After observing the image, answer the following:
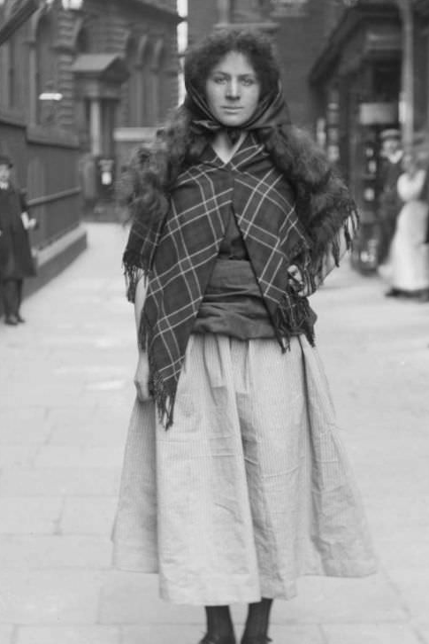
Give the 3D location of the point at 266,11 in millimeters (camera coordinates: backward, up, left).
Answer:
(-34380, 7052, -1187)

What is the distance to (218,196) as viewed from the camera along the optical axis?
4.13m

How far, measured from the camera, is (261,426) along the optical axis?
13.7 ft

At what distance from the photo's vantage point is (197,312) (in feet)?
13.5

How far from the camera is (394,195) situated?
16499mm

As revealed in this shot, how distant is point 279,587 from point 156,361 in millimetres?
720

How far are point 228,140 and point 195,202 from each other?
22cm

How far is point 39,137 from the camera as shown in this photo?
67.8 feet

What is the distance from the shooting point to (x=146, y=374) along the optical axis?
424 centimetres

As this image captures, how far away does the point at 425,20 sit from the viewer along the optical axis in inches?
756

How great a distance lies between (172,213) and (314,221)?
41 cm

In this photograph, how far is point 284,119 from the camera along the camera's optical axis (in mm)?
4223

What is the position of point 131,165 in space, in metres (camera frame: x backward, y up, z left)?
(-4.19, 0.43, 0.23)

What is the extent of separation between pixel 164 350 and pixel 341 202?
2.17 ft

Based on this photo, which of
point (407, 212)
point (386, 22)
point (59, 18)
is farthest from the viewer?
point (59, 18)

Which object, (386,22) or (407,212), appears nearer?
(407,212)

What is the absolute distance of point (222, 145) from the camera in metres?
4.21

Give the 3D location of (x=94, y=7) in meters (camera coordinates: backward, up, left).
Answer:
(-48.96, 10.19, 3.90)

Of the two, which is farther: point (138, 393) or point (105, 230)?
point (105, 230)

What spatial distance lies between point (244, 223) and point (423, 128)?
50.3 feet

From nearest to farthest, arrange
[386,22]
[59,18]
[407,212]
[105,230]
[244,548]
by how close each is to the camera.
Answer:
[244,548]
[407,212]
[386,22]
[105,230]
[59,18]

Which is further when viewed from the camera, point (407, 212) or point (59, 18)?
point (59, 18)

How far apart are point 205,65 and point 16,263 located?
33.8 feet
